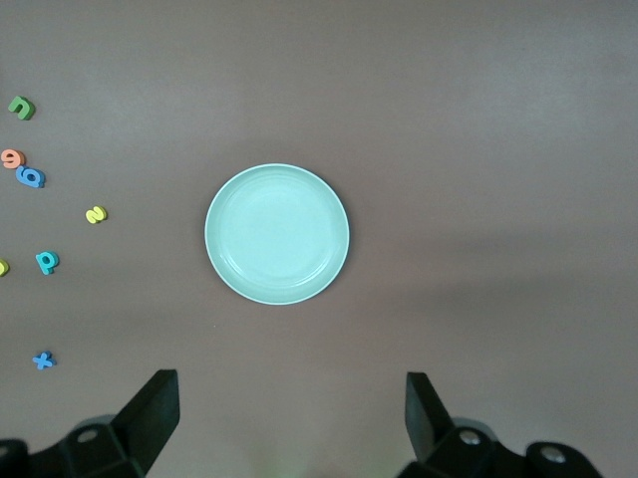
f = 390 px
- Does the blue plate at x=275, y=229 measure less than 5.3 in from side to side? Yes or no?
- no
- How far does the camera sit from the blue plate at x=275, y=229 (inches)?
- 21.7 in
